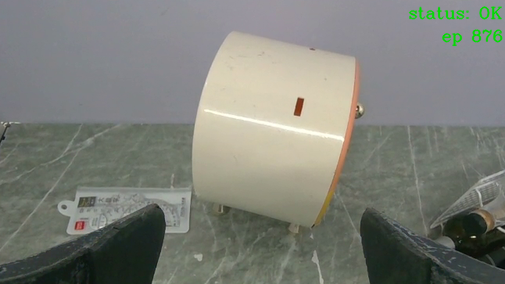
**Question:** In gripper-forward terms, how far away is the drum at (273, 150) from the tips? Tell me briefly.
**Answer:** 17.3 cm in the pointing direction.

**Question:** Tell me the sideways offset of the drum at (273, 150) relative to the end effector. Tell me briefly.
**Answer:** Estimate: 0.2 cm right.

